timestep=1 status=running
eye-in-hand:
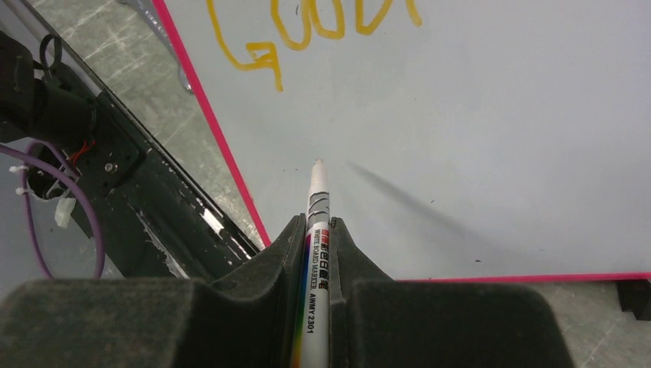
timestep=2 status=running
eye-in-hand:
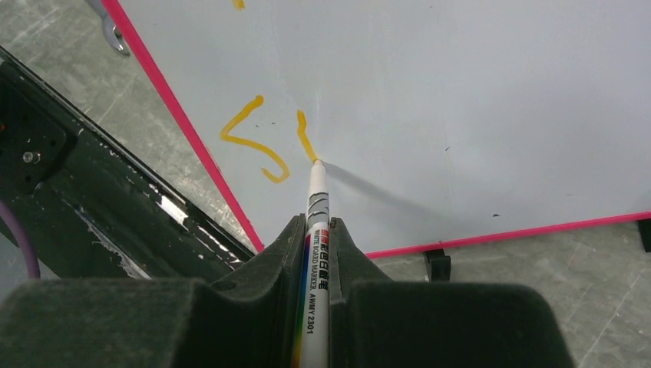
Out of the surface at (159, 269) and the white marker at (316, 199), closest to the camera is the white marker at (316, 199).
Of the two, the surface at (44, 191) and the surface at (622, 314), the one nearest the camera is the surface at (622, 314).
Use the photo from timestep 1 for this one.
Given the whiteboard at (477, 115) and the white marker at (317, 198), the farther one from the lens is the whiteboard.
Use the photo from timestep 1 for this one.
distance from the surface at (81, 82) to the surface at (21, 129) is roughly 13.0 cm
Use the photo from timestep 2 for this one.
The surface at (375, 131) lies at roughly 17.2 cm from the camera.
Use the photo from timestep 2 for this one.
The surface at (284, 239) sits 11.0 cm from the camera.
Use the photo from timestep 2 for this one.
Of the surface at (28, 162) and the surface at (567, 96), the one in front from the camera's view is the surface at (567, 96).
